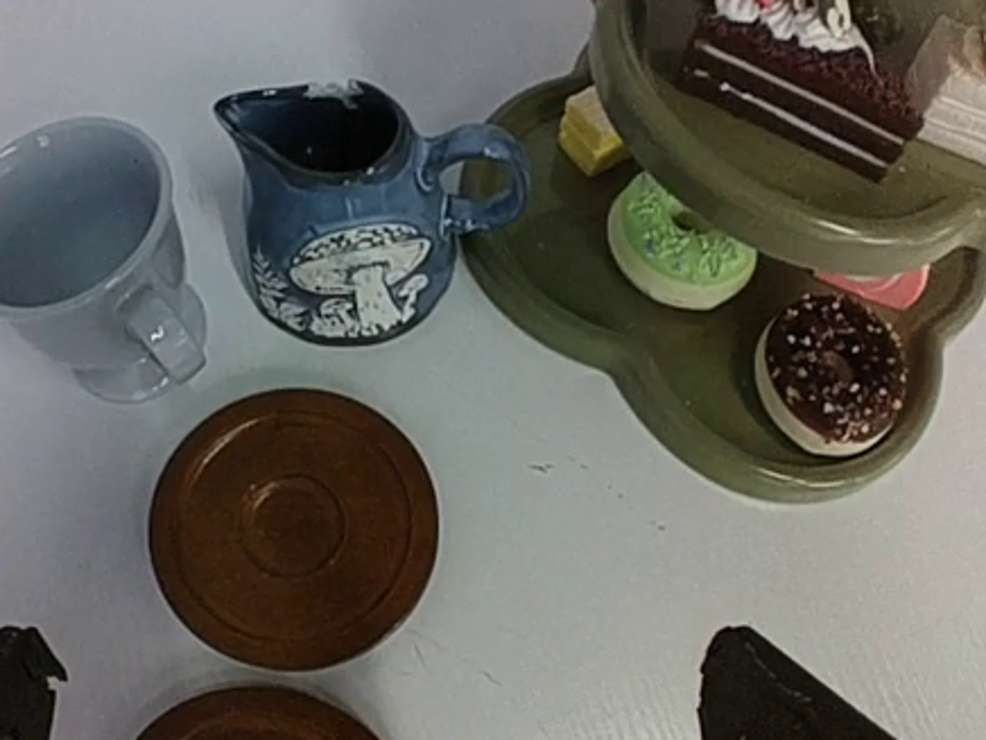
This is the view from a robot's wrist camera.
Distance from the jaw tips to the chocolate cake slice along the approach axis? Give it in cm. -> 13.2 cm
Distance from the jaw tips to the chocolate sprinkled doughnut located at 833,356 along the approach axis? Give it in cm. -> 17.3 cm
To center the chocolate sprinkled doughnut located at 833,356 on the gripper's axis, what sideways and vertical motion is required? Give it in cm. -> 18.1 cm right; 5.4 cm down
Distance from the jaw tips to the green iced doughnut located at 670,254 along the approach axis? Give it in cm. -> 21.5 cm
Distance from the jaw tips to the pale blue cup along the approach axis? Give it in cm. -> 20.5 cm
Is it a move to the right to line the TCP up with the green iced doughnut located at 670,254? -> yes
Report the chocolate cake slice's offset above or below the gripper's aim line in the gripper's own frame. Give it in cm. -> 6.6 cm up
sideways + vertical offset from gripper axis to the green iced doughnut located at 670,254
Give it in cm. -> 11.7 cm right; 2.9 cm down
